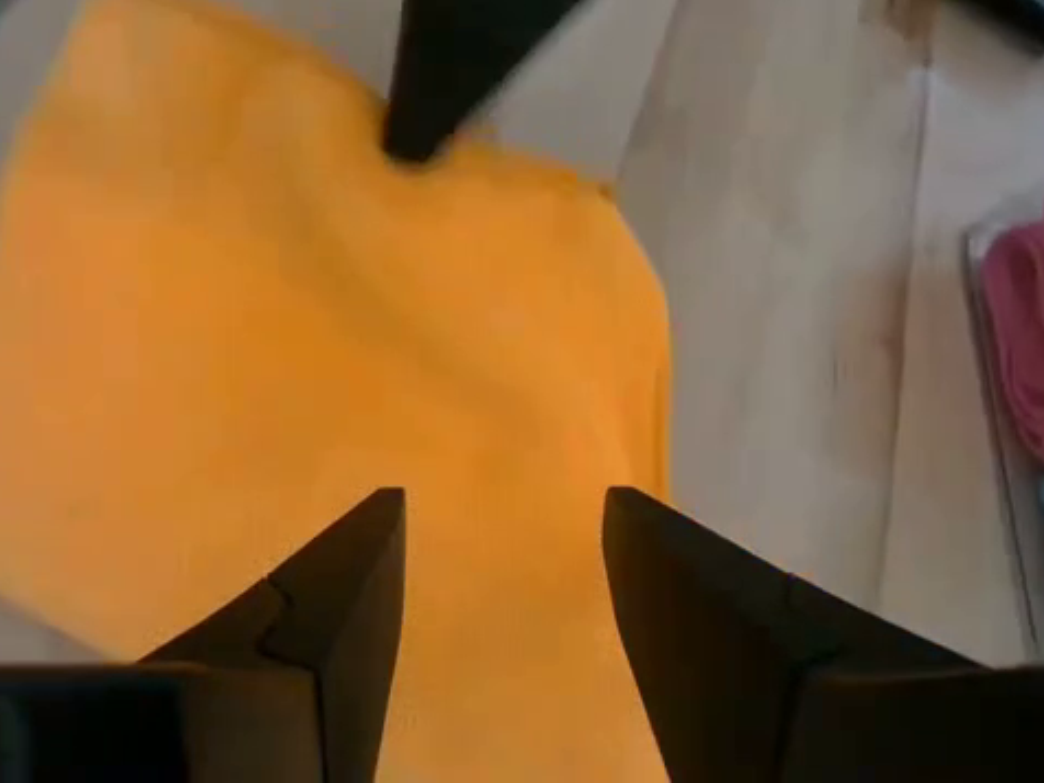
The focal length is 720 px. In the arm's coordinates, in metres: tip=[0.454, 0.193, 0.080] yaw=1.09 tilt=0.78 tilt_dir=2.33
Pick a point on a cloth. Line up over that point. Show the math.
Cloth: pixel (270, 323)
Going straight down, the gripper lands at: (381, 581)
Error right in the picture: about -0.036 m
Error up in the picture: about 0.064 m
Picture right, in the arm's axes = (cos(yaw), sin(yaw)) = (cos(1.09), sin(1.09)) = (0.462, 0.887)
Picture up, in the arm's axes = (-sin(yaw), cos(yaw)) = (-0.887, 0.462)
Move = error right * picture right + error up * picture up = -0.036 * (0.462, 0.887) + 0.064 * (-0.887, 0.462) = (-0.073, -0.002) m
New position = tip + move = (0.454, 0.193) + (-0.073, -0.002) = (0.381, 0.191) m
Distance to move = sqrt((-0.073)^2 + (-0.002)^2) = 0.073 m
Lined up before the move (within 0.02 m)? 0.073 >= 0.02, so no
